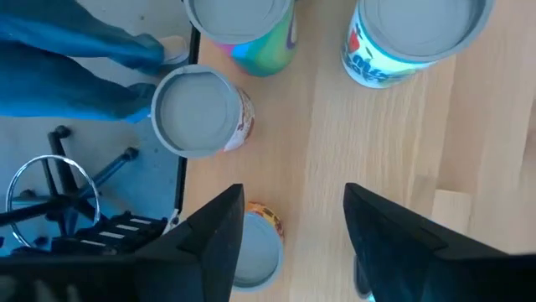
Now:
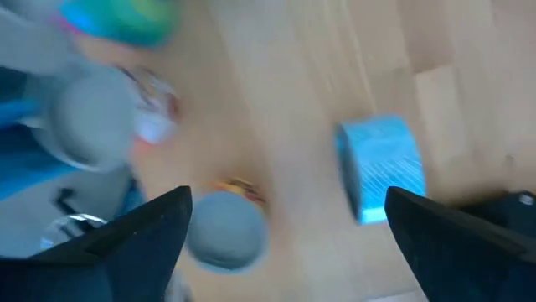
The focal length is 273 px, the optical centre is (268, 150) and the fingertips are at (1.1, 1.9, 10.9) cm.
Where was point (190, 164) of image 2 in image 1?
[236, 179]
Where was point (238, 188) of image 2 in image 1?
[270, 218]
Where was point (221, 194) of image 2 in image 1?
[257, 217]
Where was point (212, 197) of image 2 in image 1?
[248, 216]
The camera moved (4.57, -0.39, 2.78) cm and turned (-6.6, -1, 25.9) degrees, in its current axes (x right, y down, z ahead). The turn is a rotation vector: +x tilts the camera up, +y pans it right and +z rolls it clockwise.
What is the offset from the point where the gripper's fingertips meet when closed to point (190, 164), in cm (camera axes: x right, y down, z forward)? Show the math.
Match in image 1: (236, 179)
Lens distortion: small
Corrected for the turn = (236, 179) rotated by (6.6, 1, -25.9) degrees = (250, 158)
Disparity in x = 250 - 190 = 60 px
Pixels from centre = 250 - 268 = -18 px
Depth = (focal length · move right - pixels from centre · move ahead) / disparity = (273 · 4.57 - (-18) · 2.78) / 60 = (1247.61 - (-50.04)) / 60 = 1297.65 / 60 = 21.6 cm
Right of the camera = (x - centre x) · depth / focal length = (190 - 268) · 21.6 / 273 = -6.2 cm
Down from the camera = (y - centre y) · depth / focal length = (164 - 150) · 21.6 / 273 = 1.1 cm
From the fingertips = (right, down, depth) - fingertips = (-6.2, 1.1, 21.6) - (1.1, 1.9, 10.9) = (-7.3, -0.8, 10.7) cm
Would closing now pinch that exact spot? no
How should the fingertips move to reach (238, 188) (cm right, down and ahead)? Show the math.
Match in image 1: (270, 218)
Lens distortion: small
Corrected for the turn = (270, 218) rotated by (6.6, 1, -25.9) degrees = (297, 178)
Disparity in x = 297 - 238 = 59 px
Pixels from centre = 297 - 268 = 29 px
Depth = (focal length · move right - pixels from centre · move ahead) / disparity = (273 · 4.57 - 29 · 2.78) / 59 = (1247.61 - 80.62) / 59 = 1166.99 / 59 = 19.8 cm
Right of the camera = (x - centre x) · depth / focal length = (238 - 268) · 19.8 / 273 = -2.2 cm
Down from the camera = (y - centre y) · depth / focal length = (188 - 150) · 19.8 / 273 = 2.8 cm
From the fingertips = (right, down, depth) - fingertips = (-2.2, 2.8, 19.8) - (1.1, 1.9, 10.9) = (-3.3, 0.9, 8.9) cm
Would closing now pinch that exact spot? no
